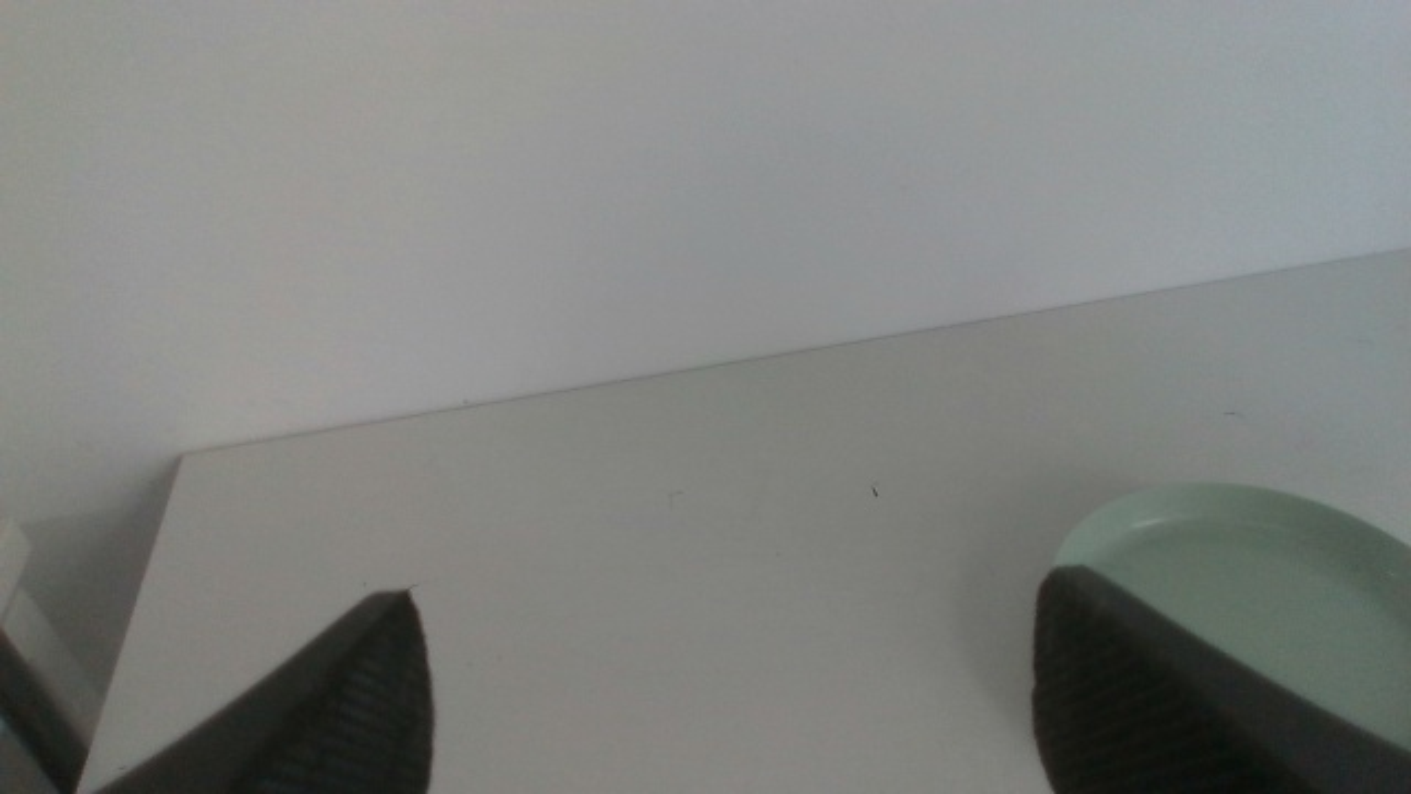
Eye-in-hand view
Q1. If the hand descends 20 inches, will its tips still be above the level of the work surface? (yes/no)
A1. no

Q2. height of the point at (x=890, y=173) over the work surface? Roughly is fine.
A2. 5 inches

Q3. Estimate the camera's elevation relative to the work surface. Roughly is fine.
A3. 15 inches

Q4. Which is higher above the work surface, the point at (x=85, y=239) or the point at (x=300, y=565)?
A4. the point at (x=85, y=239)

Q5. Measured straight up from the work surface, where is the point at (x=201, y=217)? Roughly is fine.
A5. 6 inches

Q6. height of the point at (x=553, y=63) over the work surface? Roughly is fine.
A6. 9 inches

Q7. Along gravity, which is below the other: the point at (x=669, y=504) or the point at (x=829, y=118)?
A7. the point at (x=669, y=504)

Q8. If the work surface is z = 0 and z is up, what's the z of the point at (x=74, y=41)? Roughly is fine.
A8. 10 inches

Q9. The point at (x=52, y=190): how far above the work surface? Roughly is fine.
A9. 7 inches

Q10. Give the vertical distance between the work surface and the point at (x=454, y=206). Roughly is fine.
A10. 6 inches

